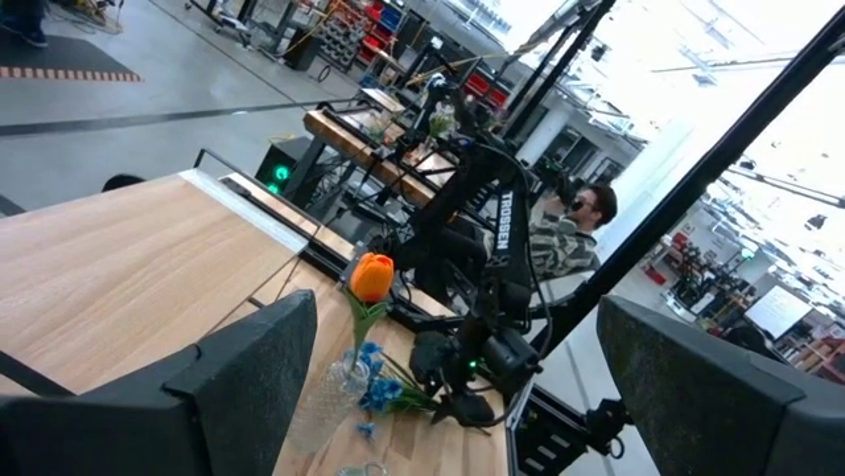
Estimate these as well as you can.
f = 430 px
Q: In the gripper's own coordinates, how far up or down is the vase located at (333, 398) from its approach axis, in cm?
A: Down: 29.2 cm.
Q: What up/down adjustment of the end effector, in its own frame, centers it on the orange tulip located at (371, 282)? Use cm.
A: Down: 10.9 cm.
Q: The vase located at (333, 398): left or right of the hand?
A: Left.
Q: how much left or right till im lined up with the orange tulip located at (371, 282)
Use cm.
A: Left: 5.8 cm.
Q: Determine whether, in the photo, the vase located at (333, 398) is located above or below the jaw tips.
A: Below.
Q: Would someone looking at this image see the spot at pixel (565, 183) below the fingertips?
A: No.
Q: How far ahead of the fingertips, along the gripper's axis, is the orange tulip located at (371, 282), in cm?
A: 24.9 cm.
